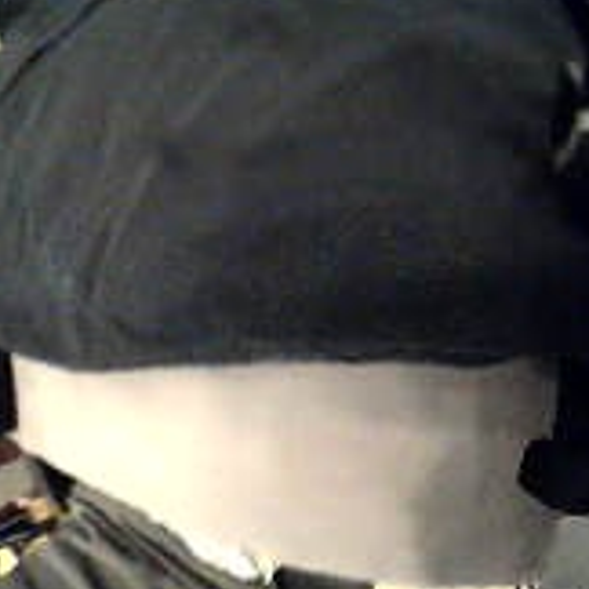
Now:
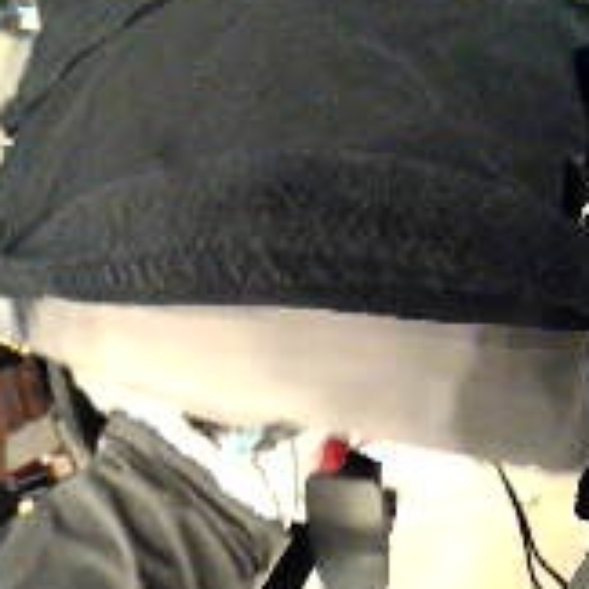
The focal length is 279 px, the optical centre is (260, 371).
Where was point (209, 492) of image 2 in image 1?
[182, 559]
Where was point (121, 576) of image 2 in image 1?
out of view
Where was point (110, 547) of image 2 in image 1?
out of view
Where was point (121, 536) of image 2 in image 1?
out of view
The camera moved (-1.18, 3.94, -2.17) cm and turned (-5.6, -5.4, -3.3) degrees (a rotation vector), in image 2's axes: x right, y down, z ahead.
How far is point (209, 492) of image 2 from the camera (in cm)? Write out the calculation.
In image 1: (182, 559)
Lens distortion: too large to triangulate
Depth ~ 41.5 cm
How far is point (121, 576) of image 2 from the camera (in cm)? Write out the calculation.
In image 1: out of view, so can't triangulate
Depth ~ 29.0 cm
